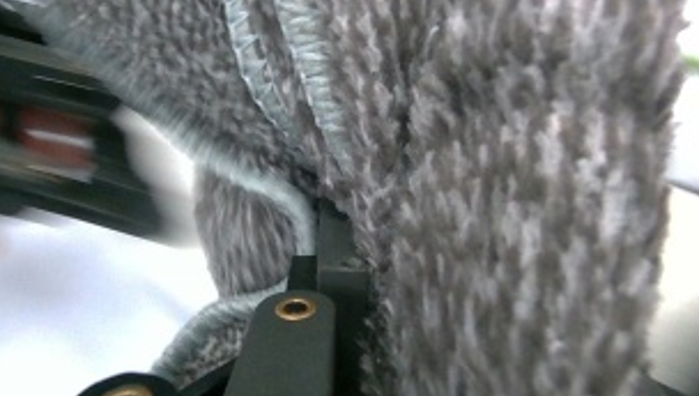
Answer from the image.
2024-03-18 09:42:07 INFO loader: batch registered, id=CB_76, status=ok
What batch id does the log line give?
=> CB_76
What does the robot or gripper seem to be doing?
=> It seems to be picking up or handling a piece of cloth.
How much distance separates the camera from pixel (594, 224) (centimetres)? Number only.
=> 5.7
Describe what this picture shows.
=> A black gripper holds a fuzzy grey-brown cloth with pale stitched edges up close, with a blurry dark object and a bright white area behind it.
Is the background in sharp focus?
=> No, it's blurry.
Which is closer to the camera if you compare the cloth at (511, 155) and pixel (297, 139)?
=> cloth at (511, 155)
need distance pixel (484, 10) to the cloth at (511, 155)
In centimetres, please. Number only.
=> 2.0
